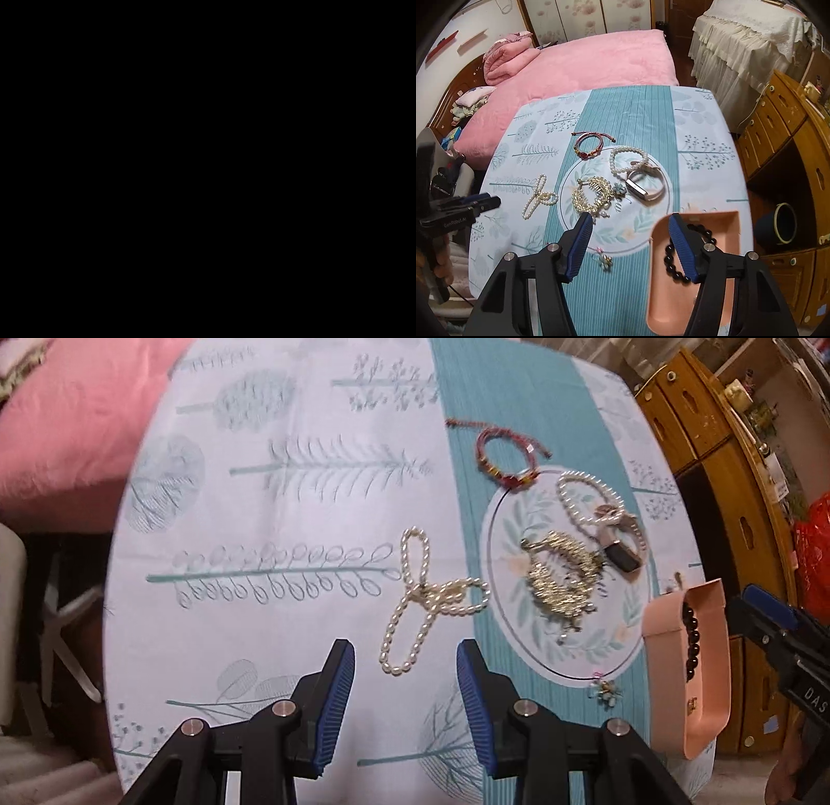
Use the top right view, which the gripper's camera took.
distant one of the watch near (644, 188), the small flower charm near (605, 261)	The watch.
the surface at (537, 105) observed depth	17 in.
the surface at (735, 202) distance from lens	9 in.
